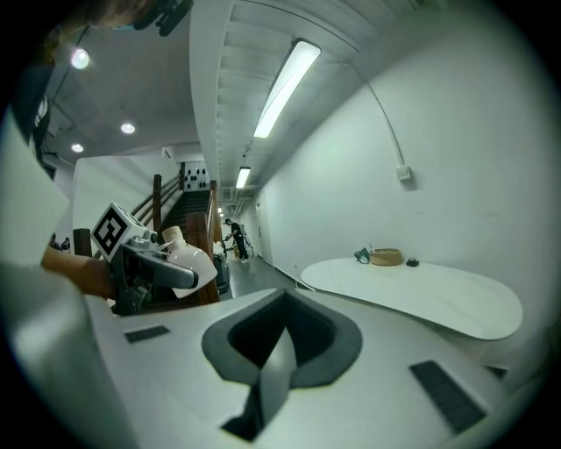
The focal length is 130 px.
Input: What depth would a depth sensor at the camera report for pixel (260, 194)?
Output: Estimated at 3.76 m.
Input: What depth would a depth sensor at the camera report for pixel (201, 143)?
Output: The depth is 1.53 m.
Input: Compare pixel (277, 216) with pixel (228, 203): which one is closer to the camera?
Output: Pixel (277, 216), by the look of it.
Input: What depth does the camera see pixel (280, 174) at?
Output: The camera is 2.40 m from pixel (280, 174).
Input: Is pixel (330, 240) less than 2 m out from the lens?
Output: yes
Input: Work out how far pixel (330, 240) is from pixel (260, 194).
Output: roughly 2.82 m
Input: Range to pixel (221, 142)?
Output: Somewhere near 1.94 m.
